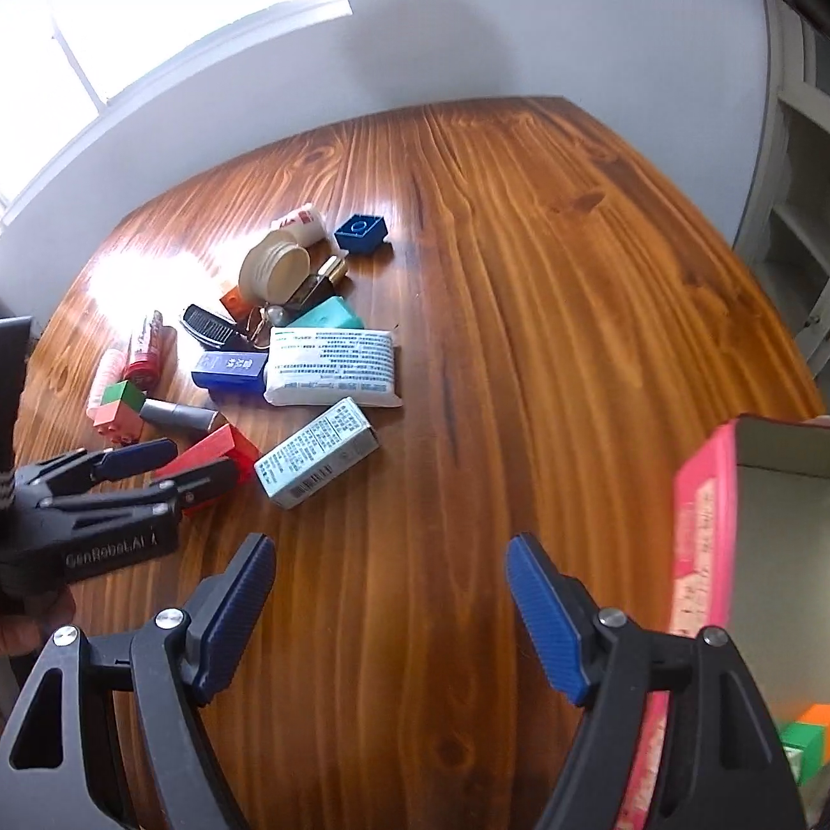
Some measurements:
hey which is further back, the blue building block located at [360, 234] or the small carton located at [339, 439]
The blue building block
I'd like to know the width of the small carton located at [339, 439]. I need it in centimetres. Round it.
3 centimetres
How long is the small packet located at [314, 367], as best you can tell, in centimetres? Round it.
7 centimetres
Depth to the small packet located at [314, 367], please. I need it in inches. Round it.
9 inches
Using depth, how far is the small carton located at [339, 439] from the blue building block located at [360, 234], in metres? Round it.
0.20 metres
